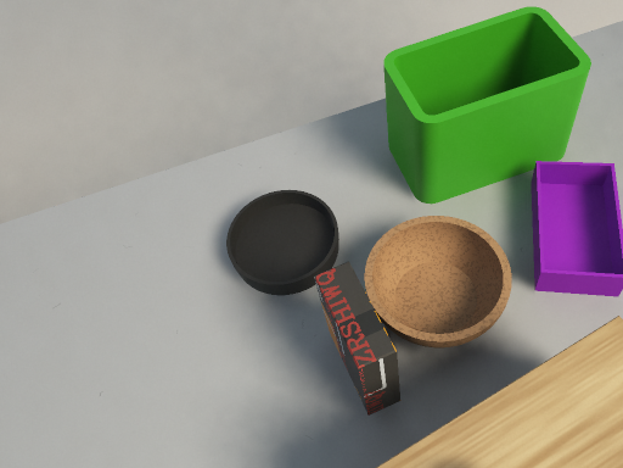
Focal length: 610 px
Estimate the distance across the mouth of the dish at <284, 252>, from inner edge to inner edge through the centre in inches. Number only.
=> 3
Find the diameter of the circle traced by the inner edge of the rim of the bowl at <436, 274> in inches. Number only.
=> 3
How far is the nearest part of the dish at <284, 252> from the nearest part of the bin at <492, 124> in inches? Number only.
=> 2
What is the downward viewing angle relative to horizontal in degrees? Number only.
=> 55
